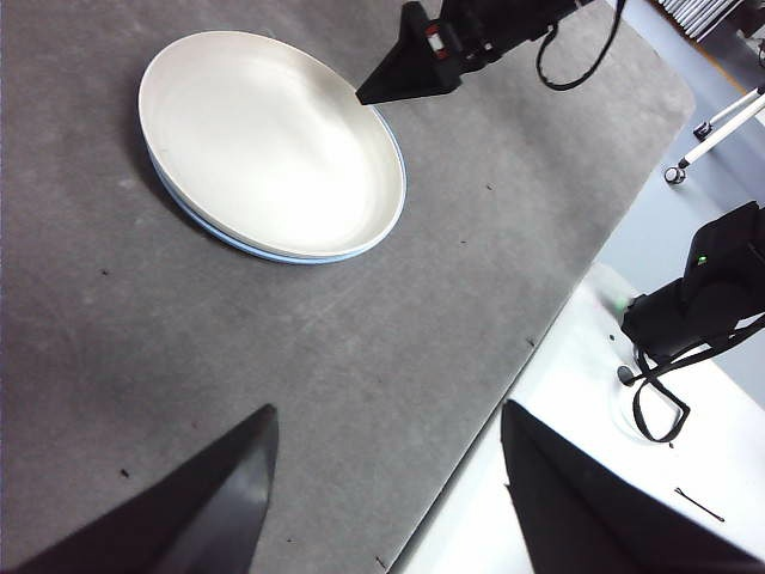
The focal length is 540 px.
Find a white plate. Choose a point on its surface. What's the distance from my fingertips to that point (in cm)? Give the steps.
Where the fingertips would meet: pixel (395, 418), depth ~ 12.3 cm
White plate: pixel (264, 140), depth ~ 43.6 cm
Forward = object depth - fingertip depth = 43.6 - 12.3 = 31.3 cm
Right of the fingertips ~ -10.3 cm
Down from the fingertips ~ -14.8 cm
Distance = sqrt(forward**2 + right**2 + down**2) = sqrt(31.3**2 + (-10.3)**2 + (-14.8)**2) = 36.1 cm
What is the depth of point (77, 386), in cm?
30.5
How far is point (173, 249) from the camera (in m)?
0.367
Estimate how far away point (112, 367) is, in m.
0.317
